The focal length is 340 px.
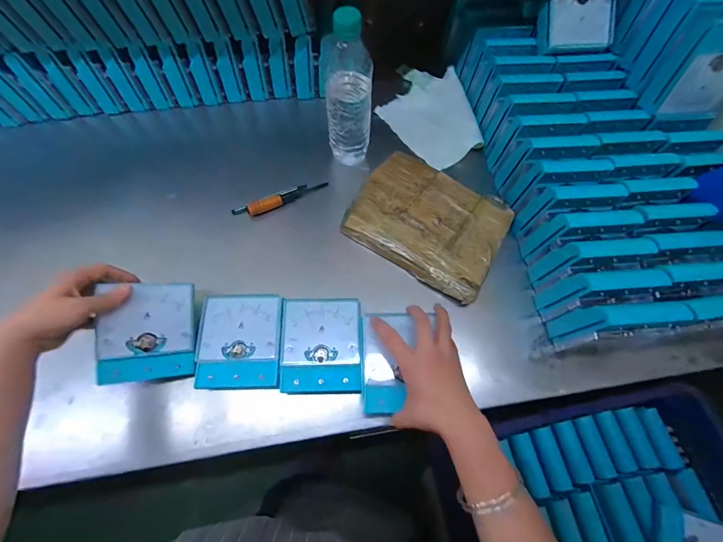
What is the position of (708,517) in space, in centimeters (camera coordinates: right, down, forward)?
(57.0, 40.5, 56.1)

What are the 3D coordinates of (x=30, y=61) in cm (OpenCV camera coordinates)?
(-49.7, -31.5, 51.2)

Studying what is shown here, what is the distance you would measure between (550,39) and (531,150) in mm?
212

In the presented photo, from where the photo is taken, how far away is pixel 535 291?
0.502 metres

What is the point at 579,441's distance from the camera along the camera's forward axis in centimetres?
60.9

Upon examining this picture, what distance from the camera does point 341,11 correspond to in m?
0.379

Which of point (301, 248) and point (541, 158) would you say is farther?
point (301, 248)

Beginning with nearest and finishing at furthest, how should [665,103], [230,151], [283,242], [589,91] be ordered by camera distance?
1. [665,103]
2. [589,91]
3. [230,151]
4. [283,242]

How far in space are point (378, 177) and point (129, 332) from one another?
1.299 ft

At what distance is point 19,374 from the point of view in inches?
12.15

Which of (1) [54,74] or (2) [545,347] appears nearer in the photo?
(2) [545,347]

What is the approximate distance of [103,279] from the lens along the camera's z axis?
1.314 ft

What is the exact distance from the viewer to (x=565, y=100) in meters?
0.514

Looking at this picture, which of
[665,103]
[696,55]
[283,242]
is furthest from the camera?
[283,242]

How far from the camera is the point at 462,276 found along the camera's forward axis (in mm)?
490

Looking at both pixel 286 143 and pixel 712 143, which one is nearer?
pixel 712 143

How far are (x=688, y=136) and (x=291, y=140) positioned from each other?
2.480 ft

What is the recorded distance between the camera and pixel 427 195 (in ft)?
1.736

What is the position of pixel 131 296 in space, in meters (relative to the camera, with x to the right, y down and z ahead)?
(-0.265, 0.029, 0.394)

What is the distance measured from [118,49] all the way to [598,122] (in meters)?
0.721

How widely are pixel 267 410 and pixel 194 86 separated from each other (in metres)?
0.935

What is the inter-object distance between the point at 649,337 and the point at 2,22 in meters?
0.952

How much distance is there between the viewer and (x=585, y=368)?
1.523ft
